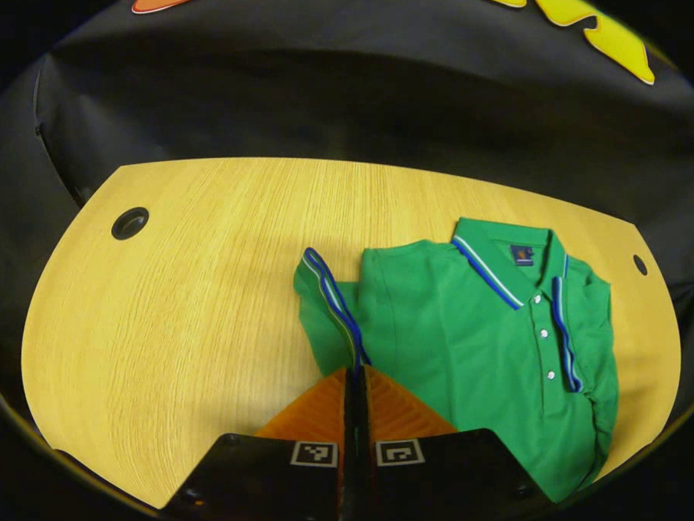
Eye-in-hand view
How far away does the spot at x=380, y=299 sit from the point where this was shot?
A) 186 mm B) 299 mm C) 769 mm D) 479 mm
A
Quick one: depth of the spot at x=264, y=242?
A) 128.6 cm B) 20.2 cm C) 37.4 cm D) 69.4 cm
B
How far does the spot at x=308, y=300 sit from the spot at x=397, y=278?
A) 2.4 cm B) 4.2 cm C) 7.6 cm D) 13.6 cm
C
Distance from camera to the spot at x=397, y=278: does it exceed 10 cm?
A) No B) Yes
B
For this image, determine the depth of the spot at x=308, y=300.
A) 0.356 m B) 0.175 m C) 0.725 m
B
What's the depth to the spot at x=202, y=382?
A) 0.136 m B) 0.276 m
A
